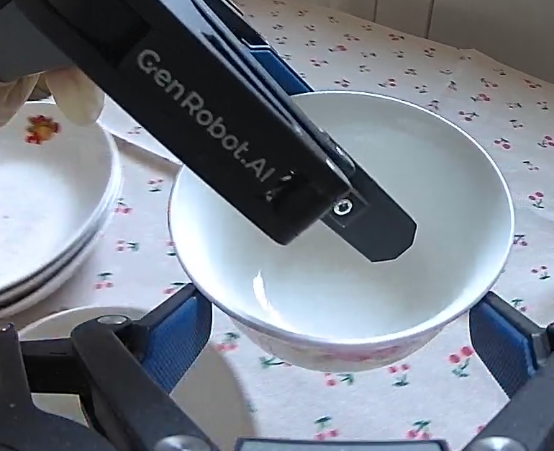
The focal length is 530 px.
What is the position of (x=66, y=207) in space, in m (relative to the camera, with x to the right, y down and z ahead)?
(-0.144, -0.010, 0.345)

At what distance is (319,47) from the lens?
19.85 inches

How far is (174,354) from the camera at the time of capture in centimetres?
11.6

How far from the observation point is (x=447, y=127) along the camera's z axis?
170 mm

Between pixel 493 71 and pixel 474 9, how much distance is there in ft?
0.788

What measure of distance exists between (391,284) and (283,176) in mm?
87

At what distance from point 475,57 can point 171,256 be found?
14.04 inches

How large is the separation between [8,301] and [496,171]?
23.5 cm

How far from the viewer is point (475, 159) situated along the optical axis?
0.162 m

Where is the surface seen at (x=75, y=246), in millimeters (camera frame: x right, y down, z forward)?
(-107, 13, 272)

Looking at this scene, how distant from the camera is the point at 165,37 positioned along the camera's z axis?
8.1 cm

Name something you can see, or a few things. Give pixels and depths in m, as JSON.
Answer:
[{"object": "bowl", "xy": [360, 299], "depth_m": 0.168}]

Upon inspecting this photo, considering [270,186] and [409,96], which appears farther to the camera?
[409,96]

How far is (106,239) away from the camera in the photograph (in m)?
0.329

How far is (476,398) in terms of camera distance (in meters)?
0.242

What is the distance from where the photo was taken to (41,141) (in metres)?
0.360

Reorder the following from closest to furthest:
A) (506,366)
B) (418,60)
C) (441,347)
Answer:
(506,366) → (441,347) → (418,60)

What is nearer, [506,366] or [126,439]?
[126,439]
